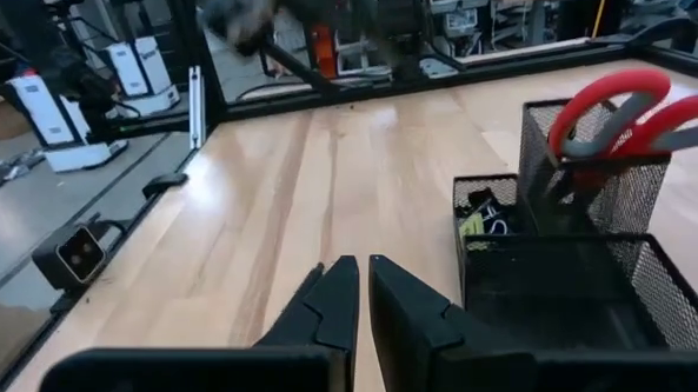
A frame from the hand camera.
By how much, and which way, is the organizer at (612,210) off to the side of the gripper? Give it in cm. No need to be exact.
From here, 16 cm to the right.
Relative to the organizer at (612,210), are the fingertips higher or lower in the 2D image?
In the 2D image, the fingertips appear lower than the organizer at (612,210).
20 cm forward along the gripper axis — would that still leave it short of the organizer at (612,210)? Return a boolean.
False
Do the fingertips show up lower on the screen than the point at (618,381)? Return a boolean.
False.
